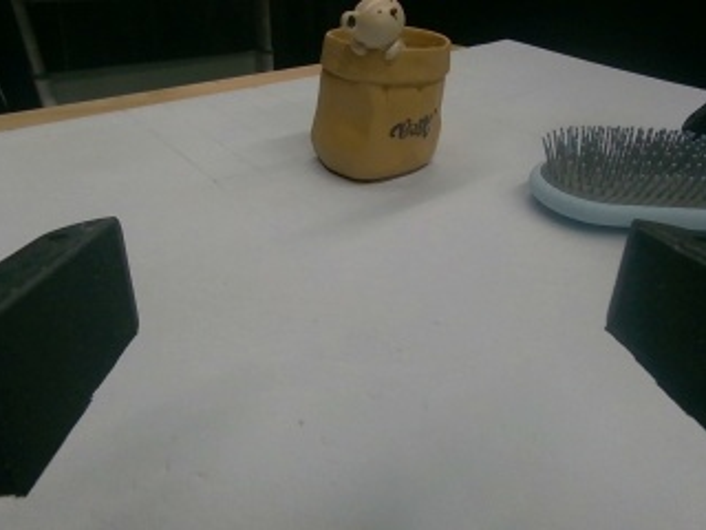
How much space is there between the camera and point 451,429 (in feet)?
0.52

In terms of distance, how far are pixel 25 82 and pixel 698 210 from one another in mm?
1681

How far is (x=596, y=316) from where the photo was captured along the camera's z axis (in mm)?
208

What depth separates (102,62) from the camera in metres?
1.50

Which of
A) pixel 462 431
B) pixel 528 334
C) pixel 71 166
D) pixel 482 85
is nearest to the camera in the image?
pixel 462 431

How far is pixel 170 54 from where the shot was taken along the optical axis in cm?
161.1

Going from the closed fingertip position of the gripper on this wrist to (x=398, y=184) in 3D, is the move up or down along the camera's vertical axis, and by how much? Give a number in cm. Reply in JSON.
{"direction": "up", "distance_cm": 4.6}

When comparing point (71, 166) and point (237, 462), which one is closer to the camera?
point (237, 462)

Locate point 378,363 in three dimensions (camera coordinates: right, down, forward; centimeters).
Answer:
(0.9, 3.7, 18.0)

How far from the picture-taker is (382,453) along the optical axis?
0.491 ft

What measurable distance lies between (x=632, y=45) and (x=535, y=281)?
1.15 m

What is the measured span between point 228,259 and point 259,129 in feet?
0.55

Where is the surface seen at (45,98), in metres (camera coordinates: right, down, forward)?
(-0.921, -0.499, 1.418)

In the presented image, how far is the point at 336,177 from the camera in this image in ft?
0.99

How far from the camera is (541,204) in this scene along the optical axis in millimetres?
291

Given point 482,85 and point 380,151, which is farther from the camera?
point 482,85

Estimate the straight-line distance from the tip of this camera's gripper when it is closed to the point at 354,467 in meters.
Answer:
0.08

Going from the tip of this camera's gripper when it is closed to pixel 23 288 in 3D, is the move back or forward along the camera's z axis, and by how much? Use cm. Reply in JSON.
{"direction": "back", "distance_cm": 4.6}

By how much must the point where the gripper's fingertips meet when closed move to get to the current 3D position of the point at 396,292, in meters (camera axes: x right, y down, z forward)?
(0.015, 0.017, 0.106)

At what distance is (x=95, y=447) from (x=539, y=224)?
0.24 meters

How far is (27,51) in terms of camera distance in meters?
1.34

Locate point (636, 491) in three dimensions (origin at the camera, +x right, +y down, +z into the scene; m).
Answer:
(0.086, 0.068, 0.144)

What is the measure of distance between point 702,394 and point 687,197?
240mm

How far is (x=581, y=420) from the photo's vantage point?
0.16 meters

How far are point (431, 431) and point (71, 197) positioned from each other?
0.757 ft

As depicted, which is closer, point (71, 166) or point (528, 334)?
point (528, 334)

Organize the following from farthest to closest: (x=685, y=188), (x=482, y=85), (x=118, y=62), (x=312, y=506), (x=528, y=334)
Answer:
(x=118, y=62) → (x=482, y=85) → (x=685, y=188) → (x=528, y=334) → (x=312, y=506)
